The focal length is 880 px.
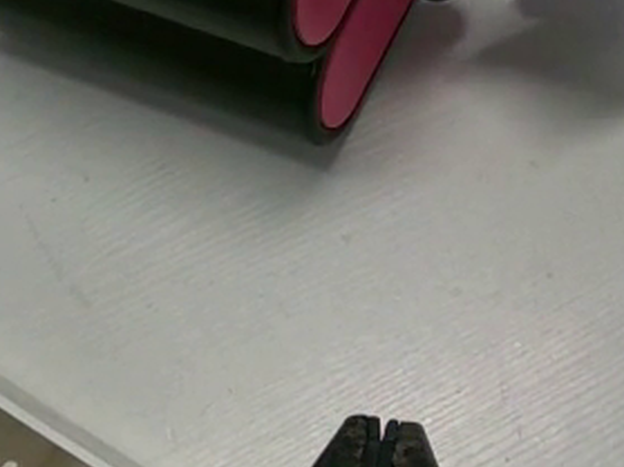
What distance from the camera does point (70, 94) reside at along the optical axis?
447mm

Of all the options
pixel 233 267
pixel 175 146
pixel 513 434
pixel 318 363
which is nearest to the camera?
pixel 513 434

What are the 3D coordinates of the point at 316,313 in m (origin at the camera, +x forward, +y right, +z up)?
(0.379, 0.002, -0.035)

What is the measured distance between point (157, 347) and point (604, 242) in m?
0.198

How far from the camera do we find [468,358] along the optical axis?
1.180 ft

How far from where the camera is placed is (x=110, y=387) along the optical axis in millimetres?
380

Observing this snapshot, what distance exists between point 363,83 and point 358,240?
0.231ft

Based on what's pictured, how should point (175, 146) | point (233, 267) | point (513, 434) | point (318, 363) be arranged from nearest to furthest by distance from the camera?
point (513, 434) < point (318, 363) < point (233, 267) < point (175, 146)

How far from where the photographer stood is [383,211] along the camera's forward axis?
39.5cm

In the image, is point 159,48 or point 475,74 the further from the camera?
point 475,74

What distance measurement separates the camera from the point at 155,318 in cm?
39.0

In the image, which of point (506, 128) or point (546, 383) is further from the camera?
point (506, 128)

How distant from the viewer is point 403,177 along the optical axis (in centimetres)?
40.0

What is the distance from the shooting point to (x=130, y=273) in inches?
15.80

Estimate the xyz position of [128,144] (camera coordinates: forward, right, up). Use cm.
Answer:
(43.0, -8.4, 4.0)

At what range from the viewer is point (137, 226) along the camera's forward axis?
411 millimetres

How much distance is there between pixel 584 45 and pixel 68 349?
27.3 centimetres

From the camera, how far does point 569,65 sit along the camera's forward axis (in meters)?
0.412

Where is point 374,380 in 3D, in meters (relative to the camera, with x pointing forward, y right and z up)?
(0.362, 0.026, -0.062)

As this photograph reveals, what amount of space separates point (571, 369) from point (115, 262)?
0.205 m

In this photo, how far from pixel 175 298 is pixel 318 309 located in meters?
0.064

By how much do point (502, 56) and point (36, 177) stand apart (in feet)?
0.736

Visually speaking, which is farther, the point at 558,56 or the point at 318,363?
the point at 558,56
